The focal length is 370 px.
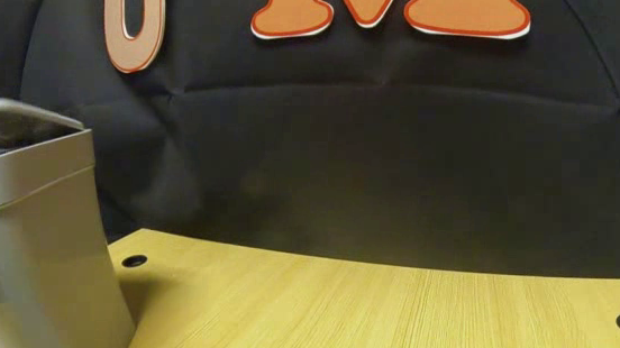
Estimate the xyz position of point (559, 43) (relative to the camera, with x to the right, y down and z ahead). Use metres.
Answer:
(0.269, -0.186, 0.319)

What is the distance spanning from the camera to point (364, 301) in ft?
1.384

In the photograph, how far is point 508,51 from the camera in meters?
0.348

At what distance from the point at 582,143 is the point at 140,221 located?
792 millimetres

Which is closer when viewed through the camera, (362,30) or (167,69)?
(362,30)

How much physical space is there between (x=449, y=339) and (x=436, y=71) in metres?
0.347

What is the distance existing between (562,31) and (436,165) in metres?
0.249

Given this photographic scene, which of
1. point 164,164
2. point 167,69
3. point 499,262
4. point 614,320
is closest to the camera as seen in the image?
point 614,320

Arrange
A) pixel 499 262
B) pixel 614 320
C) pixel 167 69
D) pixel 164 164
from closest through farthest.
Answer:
pixel 614 320, pixel 499 262, pixel 167 69, pixel 164 164

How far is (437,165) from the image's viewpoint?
0.430m

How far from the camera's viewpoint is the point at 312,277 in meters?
0.492

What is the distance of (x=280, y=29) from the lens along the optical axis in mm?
450

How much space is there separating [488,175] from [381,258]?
0.212 meters

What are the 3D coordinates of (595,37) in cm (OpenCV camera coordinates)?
(31.1, -20.0, 29.6)

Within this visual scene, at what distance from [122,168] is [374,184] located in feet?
1.623

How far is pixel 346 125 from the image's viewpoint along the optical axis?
460 mm

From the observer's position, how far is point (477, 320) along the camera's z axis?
348mm

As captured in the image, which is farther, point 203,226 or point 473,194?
point 203,226

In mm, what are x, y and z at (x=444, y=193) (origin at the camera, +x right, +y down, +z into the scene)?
(171, 27, 439)

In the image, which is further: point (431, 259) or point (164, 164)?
point (164, 164)

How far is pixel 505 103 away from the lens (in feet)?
1.212

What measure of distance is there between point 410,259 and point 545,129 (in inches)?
11.05

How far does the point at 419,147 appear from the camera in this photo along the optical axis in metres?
0.432
